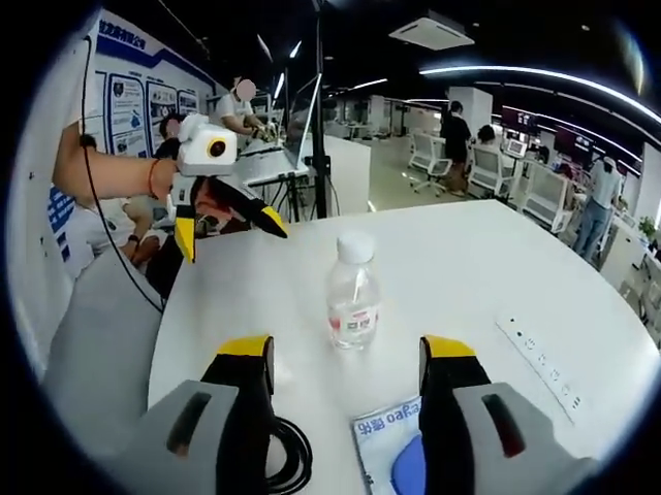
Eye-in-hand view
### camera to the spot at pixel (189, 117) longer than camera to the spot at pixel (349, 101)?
no

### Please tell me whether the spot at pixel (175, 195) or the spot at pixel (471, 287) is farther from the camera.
spot at pixel (471, 287)

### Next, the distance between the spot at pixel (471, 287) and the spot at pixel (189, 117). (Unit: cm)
54.1

